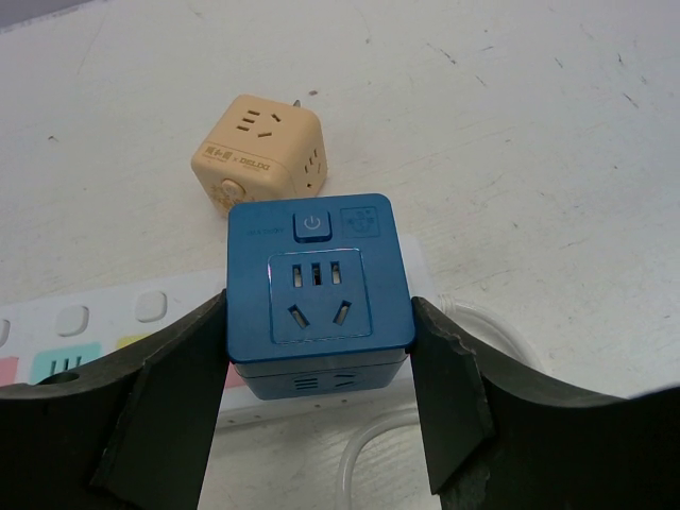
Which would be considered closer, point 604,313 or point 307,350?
point 307,350

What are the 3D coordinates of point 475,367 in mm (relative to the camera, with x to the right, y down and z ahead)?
(28, 22, 86)

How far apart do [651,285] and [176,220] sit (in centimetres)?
28.8

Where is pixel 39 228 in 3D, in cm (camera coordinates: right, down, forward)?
(-20.4, -2.2, 28.0)

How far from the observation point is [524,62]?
320 millimetres

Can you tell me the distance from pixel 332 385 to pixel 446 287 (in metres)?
0.111

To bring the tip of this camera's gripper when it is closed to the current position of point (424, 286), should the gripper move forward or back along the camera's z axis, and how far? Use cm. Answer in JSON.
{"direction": "forward", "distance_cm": 6.0}

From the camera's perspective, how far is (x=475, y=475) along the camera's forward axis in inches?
3.14

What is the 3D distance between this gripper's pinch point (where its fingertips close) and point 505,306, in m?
0.127

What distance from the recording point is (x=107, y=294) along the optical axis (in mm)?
225

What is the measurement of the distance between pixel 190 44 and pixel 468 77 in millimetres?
239

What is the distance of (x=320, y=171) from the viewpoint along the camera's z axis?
26.0cm

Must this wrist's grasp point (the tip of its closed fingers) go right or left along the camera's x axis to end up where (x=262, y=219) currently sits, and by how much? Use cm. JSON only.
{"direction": "left", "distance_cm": 2.1}

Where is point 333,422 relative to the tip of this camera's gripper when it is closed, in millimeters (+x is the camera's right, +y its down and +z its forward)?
(3, 64, 59)

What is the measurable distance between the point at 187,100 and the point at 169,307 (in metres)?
0.192

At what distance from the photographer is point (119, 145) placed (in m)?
0.311

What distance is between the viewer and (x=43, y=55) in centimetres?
37.1

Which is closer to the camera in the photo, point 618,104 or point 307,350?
point 307,350

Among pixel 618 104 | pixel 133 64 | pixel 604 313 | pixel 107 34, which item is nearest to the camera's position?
pixel 604 313

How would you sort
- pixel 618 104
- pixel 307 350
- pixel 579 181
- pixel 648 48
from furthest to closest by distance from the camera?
pixel 648 48 → pixel 618 104 → pixel 579 181 → pixel 307 350

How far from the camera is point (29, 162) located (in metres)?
0.310

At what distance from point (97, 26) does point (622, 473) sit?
49.3 cm

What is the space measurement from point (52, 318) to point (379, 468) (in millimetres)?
187

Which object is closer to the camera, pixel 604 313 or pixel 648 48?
pixel 604 313

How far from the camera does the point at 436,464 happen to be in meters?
0.109

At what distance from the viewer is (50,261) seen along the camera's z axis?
0.875 ft

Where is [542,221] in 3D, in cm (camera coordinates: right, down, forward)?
(12.4, -2.4, 25.4)
